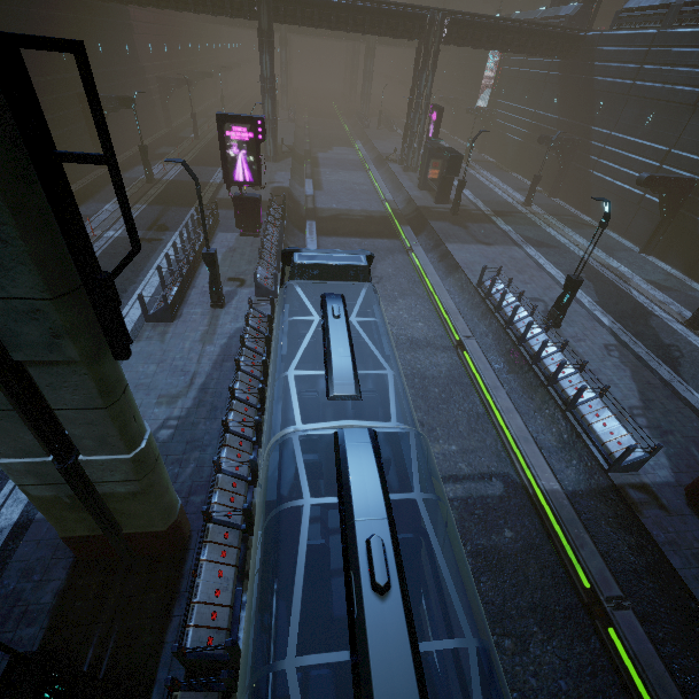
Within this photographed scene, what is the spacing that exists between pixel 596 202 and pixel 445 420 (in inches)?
1083

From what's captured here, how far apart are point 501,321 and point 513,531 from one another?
924 centimetres

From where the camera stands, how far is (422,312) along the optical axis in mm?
18719

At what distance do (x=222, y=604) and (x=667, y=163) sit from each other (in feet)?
109

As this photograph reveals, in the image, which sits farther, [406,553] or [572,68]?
[572,68]

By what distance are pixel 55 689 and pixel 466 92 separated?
66.9 m

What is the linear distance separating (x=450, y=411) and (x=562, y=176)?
30.4 meters

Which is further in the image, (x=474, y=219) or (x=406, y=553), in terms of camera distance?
(x=474, y=219)

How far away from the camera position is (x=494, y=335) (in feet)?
54.6

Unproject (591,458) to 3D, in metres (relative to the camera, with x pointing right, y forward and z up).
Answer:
(7.53, 11.37, -3.38)

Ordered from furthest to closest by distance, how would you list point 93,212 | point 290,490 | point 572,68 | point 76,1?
point 572,68
point 76,1
point 93,212
point 290,490

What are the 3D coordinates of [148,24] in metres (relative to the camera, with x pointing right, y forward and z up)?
(-20.60, 37.53, 33.36)

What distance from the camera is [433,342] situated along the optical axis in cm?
1685

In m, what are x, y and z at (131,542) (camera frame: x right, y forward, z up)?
(-4.45, 7.59, -3.93)

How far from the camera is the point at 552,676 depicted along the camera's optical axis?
314 inches

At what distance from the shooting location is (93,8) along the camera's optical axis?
27607 mm

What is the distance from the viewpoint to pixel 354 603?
3402 millimetres

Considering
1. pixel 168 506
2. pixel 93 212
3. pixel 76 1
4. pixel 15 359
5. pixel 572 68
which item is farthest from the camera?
pixel 572 68

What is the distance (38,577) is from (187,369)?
647 cm

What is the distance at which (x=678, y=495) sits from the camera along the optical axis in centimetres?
1044

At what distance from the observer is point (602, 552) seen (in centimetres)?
993

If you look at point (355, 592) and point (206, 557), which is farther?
point (206, 557)

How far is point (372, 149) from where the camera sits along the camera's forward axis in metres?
45.7
